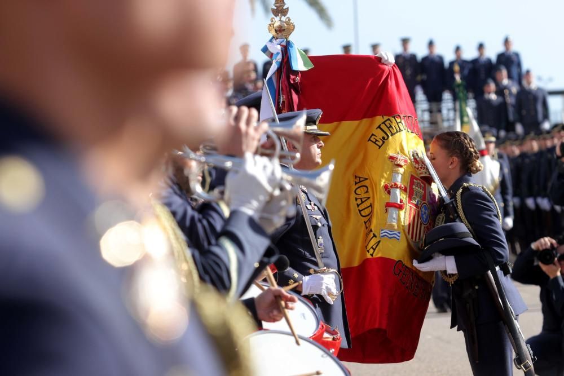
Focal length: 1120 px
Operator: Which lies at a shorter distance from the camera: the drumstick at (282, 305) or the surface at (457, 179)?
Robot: The drumstick at (282, 305).
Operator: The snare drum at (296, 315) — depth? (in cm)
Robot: 431.5 cm.
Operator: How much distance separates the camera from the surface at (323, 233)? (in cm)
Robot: 531.0 cm.
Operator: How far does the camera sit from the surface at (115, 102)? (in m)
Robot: 2.236 m.
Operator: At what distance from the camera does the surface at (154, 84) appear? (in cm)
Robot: 224.8 cm.
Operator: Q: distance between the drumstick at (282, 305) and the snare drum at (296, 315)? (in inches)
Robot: 19.0 in.
